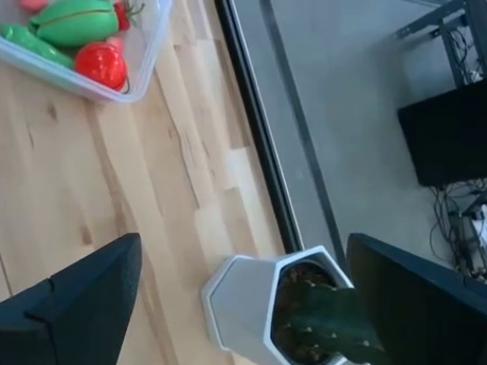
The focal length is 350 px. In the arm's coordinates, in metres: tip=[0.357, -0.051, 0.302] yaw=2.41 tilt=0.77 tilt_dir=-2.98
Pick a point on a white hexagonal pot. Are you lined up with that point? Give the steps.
White hexagonal pot: pixel (245, 307)
Where the gripper would land, going straight down: (79, 258)
Error right in the picture ≈ 0.155 m
Error up in the picture ≈ -0.049 m
Picture right, in the arm's axes = (cos(yaw), sin(yaw)) = (cos(2.41), sin(2.41)) = (-0.744, 0.668)
Picture up, in the arm's axes = (-sin(yaw), cos(yaw)) = (-0.668, -0.744)
Move = error right × picture right + error up × picture up = 0.155 × (-0.744, 0.668) + (-0.049) × (-0.668, -0.744) = (-0.083, 0.140) m
Target = tip + move = (0.357, -0.051) + (-0.083, 0.140) = (0.274, 0.089) m
Length of the move = √((-0.083)² + 0.140²) = 0.163 m
Lined up (within 0.02 m)? 0.163 ≥ 0.02, so no
